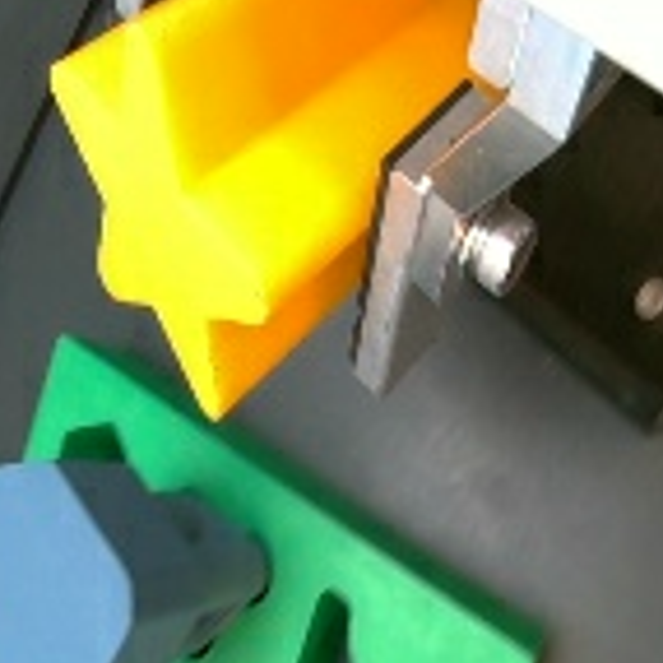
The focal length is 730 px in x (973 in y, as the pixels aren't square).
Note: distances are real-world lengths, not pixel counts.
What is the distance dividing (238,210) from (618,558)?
226mm

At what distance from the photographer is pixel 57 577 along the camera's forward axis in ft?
0.651

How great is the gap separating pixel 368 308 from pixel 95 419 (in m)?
0.229

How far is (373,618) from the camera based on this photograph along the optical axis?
0.268 m

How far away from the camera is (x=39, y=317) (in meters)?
0.403

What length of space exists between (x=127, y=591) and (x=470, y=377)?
0.173 m

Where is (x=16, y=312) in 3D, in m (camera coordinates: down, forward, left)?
(-0.009, 0.409, 0.186)

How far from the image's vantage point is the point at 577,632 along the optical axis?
11.44 inches

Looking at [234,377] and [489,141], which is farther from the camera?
[234,377]

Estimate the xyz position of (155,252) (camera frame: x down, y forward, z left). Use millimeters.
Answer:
(-11, 132, 33)

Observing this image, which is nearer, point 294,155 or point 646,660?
point 294,155

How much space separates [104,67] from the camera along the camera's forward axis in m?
0.130

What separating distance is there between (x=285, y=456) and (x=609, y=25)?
0.281 meters

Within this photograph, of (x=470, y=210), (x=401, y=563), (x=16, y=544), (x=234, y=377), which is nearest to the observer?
(x=470, y=210)

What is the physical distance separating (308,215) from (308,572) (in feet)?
0.590

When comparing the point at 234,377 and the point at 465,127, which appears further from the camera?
the point at 234,377

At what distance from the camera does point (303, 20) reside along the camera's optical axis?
13.3 cm

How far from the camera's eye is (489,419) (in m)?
0.311

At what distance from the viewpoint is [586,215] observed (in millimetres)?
301

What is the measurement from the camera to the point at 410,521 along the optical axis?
318 mm

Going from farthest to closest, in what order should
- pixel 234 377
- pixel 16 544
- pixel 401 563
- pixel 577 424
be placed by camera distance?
pixel 577 424, pixel 401 563, pixel 16 544, pixel 234 377

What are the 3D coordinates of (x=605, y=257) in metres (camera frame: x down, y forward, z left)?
(-0.021, 0.296, -0.104)

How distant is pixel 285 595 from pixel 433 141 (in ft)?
0.647
